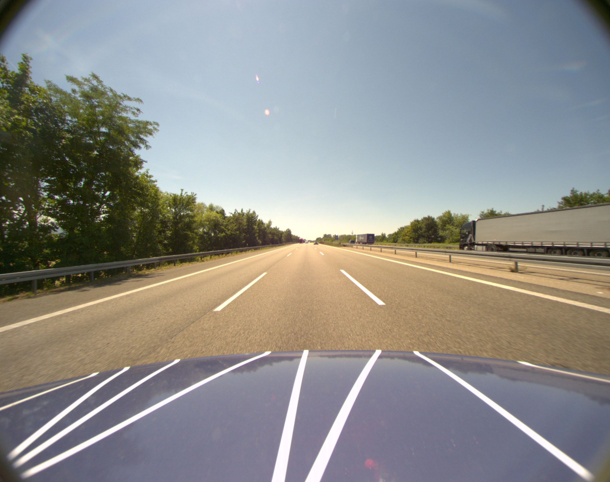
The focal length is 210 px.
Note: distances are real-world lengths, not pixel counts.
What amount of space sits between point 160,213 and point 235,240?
1958 centimetres

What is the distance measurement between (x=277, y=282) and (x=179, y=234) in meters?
17.2

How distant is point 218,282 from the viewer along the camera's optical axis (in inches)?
357

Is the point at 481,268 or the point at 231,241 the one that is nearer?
the point at 481,268

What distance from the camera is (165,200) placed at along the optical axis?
2344 cm

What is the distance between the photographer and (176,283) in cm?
916

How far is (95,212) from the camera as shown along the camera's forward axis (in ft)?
42.4

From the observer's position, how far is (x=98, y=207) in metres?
13.4

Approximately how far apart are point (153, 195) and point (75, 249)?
7844 millimetres

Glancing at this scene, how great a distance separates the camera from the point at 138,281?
10.0 metres

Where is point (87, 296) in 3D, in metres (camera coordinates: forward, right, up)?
(7.37, -7.52, -1.82)

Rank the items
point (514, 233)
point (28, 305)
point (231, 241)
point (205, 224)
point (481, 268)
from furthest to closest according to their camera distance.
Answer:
1. point (231, 241)
2. point (205, 224)
3. point (514, 233)
4. point (481, 268)
5. point (28, 305)

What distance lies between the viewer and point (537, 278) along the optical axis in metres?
7.64

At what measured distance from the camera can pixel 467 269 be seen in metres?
10.3

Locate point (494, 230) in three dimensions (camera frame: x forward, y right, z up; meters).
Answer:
(22.91, 20.08, 1.39)

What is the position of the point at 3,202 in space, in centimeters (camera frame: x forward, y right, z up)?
(939, -1325, 178)

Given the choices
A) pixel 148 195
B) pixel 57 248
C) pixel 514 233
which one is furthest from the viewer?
pixel 514 233

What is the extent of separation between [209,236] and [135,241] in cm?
1959

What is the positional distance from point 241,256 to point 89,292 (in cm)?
1787

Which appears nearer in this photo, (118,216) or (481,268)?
(481,268)

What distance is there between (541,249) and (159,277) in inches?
1130

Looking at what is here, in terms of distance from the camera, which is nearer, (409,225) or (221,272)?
(221,272)

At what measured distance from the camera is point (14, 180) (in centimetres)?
963
